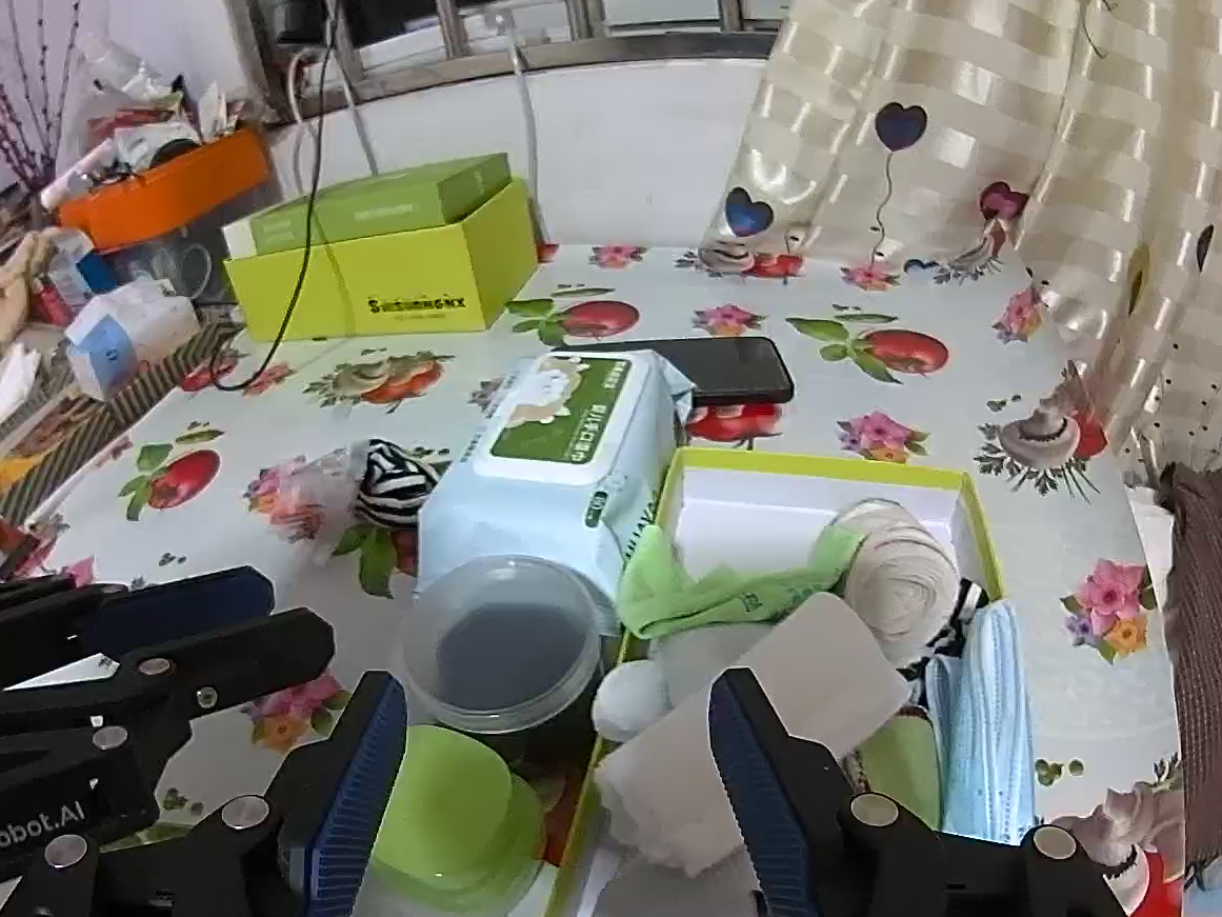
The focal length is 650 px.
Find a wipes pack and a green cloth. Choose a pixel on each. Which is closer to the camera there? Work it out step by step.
Wipes pack: pixel (568, 458), depth ≈ 27.3 cm
Green cloth: pixel (657, 600), depth ≈ 22.2 cm
Comparison: 22.2 < 27.3
Closer: green cloth
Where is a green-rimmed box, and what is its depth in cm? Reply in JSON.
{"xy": [750, 510], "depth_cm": 31.9}
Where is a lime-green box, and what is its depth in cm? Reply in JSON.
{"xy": [452, 277], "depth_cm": 49.2}
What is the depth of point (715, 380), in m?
0.400
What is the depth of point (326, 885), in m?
0.071
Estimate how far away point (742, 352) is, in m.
0.423
